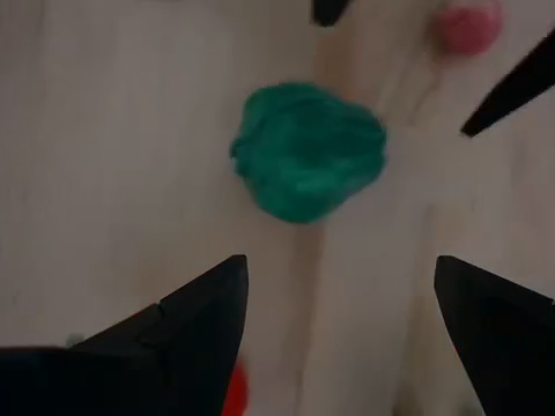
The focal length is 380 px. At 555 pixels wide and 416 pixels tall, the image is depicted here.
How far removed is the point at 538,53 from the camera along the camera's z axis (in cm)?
7.9

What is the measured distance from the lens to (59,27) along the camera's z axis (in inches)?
5.78

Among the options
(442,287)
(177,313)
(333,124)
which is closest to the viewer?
(177,313)

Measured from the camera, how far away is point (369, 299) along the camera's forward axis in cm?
16.6

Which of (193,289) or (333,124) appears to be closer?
(193,289)

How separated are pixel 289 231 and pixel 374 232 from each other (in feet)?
0.127

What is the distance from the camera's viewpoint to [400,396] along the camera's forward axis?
0.169 meters

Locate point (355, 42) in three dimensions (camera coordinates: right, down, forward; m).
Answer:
(0.035, -0.074, 0.164)

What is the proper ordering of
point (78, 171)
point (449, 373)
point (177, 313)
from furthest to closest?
point (449, 373) > point (78, 171) > point (177, 313)

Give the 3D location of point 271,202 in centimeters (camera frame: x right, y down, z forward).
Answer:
(-0.2, -0.2, 12.6)

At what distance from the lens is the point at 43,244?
146mm

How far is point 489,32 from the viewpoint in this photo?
16.0cm

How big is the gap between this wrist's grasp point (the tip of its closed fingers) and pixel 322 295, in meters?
0.058

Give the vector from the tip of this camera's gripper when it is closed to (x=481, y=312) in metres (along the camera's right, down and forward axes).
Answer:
(0.026, 0.003, -0.029)

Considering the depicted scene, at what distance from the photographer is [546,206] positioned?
181mm

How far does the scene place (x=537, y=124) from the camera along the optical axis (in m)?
0.180

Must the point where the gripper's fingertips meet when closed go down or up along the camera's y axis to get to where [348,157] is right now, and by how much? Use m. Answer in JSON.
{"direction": "up", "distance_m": 0.037}

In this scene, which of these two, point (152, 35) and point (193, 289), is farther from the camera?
point (152, 35)

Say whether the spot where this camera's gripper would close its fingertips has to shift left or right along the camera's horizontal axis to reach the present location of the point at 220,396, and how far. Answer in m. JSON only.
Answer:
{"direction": "left", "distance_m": 0.032}

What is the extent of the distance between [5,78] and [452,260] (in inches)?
6.50

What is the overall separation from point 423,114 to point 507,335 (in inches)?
4.84

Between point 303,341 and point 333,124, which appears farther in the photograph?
point 303,341

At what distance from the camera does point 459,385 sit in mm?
174

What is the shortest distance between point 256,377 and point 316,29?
0.152m

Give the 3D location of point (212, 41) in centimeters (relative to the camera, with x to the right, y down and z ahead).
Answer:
(-2.6, -6.8, 15.5)

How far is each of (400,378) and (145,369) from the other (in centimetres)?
14.9

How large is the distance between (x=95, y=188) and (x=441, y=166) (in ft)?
0.489
